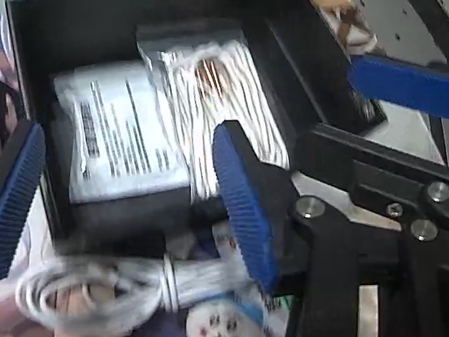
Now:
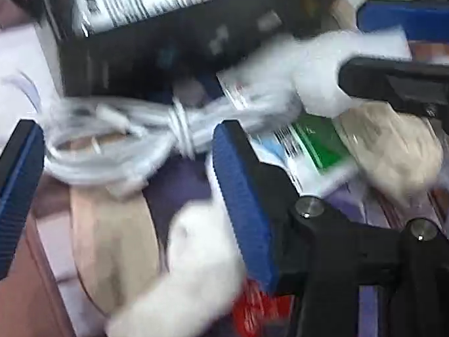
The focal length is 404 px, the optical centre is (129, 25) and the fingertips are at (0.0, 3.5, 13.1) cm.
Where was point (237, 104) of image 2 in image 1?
[228, 261]
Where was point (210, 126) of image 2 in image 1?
[197, 287]
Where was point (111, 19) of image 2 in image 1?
[110, 165]
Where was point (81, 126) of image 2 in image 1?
[71, 278]
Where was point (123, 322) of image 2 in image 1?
out of view
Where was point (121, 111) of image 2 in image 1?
[111, 268]
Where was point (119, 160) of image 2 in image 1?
[105, 311]
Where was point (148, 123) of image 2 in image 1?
[137, 280]
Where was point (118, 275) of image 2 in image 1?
out of view
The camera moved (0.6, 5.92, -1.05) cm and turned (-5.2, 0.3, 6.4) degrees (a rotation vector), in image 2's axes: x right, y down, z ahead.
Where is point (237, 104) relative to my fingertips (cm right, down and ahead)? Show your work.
In image 1: (228, 261)
Lens distortion: too large to triangulate
Estimated depth: about 18.2 cm
Right of the camera: about 5.0 cm
Down from the camera: about 3.7 cm
From the fingertips = (right, down, depth) - fingertips = (5.0, 3.7, 18.2) - (0.0, 3.5, 13.1) = (5.0, 0.2, 5.1) cm
Would closing now pinch that exact spot? no
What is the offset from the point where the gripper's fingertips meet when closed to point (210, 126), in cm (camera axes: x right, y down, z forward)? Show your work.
In image 1: (197, 287)
Lens distortion: too large to triangulate
Estimated depth: about 17.5 cm
Right of the camera: about 3.6 cm
Down from the camera: about 4.5 cm
From the fingertips = (right, down, depth) - fingertips = (3.6, 4.5, 17.5) - (0.0, 3.5, 13.1) = (3.6, 1.0, 4.4) cm
Would closing now pinch that exact spot? no
